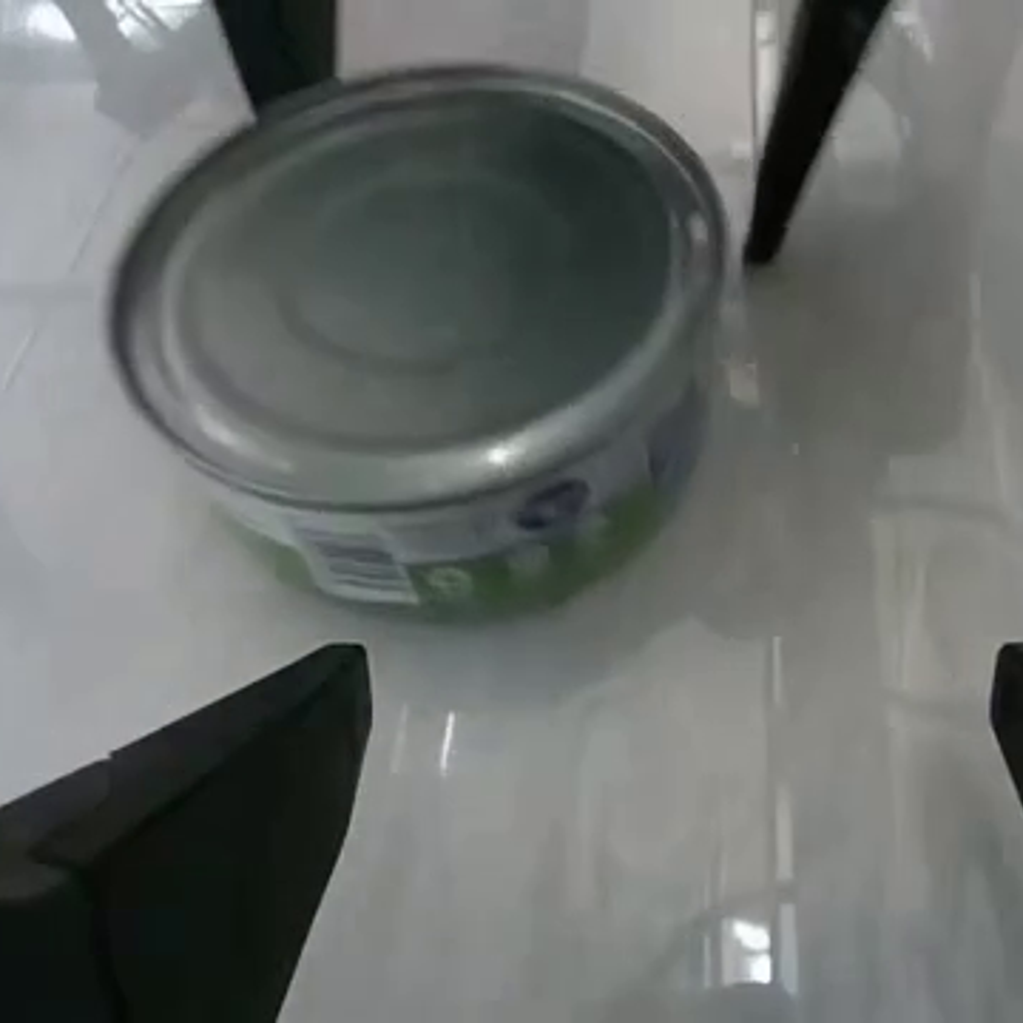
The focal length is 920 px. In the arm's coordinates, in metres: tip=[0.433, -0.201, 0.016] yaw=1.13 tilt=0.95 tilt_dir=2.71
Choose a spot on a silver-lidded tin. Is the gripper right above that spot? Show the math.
Silver-lidded tin: pixel (419, 274)
Going straight down, the gripper lands at: (678, 733)
Error right in the image ≈ -0.035 m
Error up in the image ≈ 0.053 m
Image right, in the arm's axes = (cos(yaw), sin(yaw)) = (cos(1.13), sin(1.13)) = (0.427, 0.904)
Image up, in the arm's axes = (-sin(yaw), cos(yaw)) = (-0.904, 0.427)
Move = error right · image right + error up · image up = -0.035 · (0.427, 0.904) + 0.053 · (-0.904, 0.427) = (-0.063, -0.009) m
Goal = tip + move = (0.433, -0.201) + (-0.063, -0.009) = (0.370, -0.210) m
Length of the move = √((-0.063)² + (-0.009)²) = 0.064 m
Lined up (within 0.02 m)? 0.064 ≥ 0.02, so no
